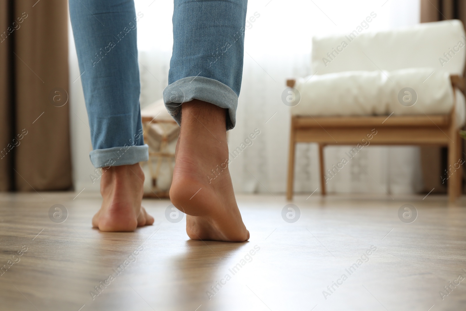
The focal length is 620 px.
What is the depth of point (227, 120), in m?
1.16
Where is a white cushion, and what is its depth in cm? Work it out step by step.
Position in the image: (374, 93)
Edge pixels: (301, 96), (463, 98)
Apparent size = sqrt((463 - 301)**2 + (98 - 96)**2) = 162 px
Actual size ~ 59.4 cm
Depth = focal length * actual size / apparent size = 620 * 59.4 / 162 = 227.3 cm
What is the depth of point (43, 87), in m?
3.08
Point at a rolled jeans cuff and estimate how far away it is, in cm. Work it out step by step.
Position in the image: (201, 94)
Edge pixels: (163, 91), (237, 100)
Apparent size = sqrt((237 - 163)**2 + (100 - 91)**2) = 75 px
Actual size ~ 13.2 cm
Depth = focal length * actual size / apparent size = 620 * 13.2 / 75 = 109.1 cm
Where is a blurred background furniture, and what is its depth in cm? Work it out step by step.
Position in the image: (158, 149)
Edge pixels: (159, 100), (159, 198)
Apparent size = 198 - 100 = 98 px
Actual size ~ 40.1 cm
Depth = focal length * actual size / apparent size = 620 * 40.1 / 98 = 253.7 cm
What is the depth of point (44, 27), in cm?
306.8
